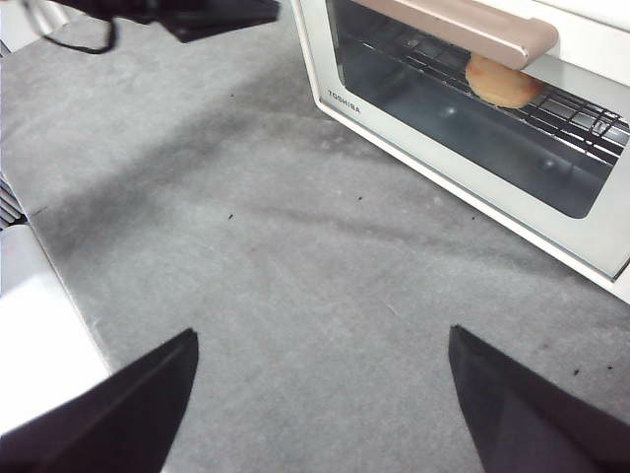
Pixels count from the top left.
camera-to-point x=283, y=274 minus camera-to-point x=402, y=399 in mm? Digits only.
Answer: 68
